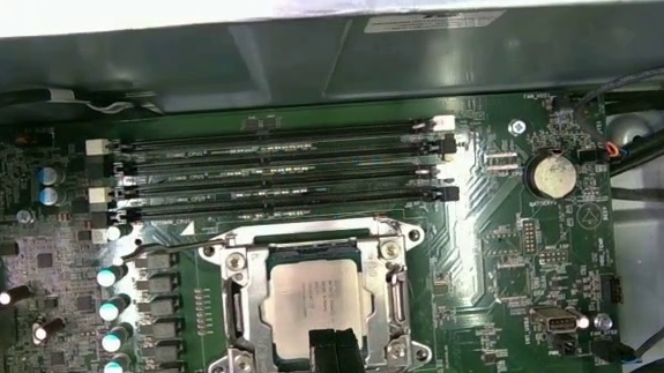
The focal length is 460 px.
If the camera image were flipped horizontally, on which side of the cpu would the coin battery near (x=547, y=174) appear, right or left?
Answer: left
If the cpu slid into the coin battery near (x=547, y=174), which way would the coin battery near (x=547, y=174) get knocked from the camera's view, right or left?
Answer: right
